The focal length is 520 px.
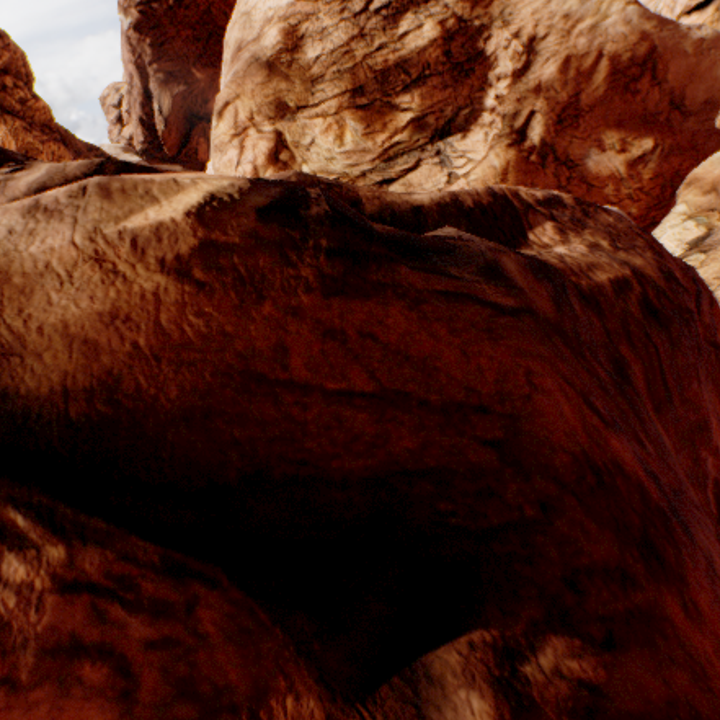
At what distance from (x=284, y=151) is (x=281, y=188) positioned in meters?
26.1

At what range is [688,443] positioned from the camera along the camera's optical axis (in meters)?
7.43

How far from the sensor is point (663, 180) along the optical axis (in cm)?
2659

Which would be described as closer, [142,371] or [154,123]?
[142,371]

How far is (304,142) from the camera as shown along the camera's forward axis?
1104 inches

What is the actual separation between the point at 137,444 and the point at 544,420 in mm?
3265

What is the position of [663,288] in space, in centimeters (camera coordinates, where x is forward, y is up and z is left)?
(824, 108, -441)

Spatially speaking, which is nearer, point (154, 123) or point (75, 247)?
point (75, 247)

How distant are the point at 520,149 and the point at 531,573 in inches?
1019

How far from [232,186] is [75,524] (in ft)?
9.54

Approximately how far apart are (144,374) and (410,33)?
28285 mm

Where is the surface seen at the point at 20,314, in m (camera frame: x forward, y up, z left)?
(3.65, 0.34, 2.56)

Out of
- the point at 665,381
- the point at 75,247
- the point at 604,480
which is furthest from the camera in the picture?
the point at 665,381

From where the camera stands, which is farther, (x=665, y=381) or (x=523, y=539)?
(x=665, y=381)

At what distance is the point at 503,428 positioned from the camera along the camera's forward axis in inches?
179

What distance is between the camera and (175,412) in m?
3.64

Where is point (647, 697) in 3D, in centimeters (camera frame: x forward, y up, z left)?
(415, -243, -204)

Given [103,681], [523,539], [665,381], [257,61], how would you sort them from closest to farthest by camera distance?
[103,681], [523,539], [665,381], [257,61]

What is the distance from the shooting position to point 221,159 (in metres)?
30.1

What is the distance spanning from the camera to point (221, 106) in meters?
29.4

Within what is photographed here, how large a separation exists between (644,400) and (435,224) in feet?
12.2

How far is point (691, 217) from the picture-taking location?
2114 cm

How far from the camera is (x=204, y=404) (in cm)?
368
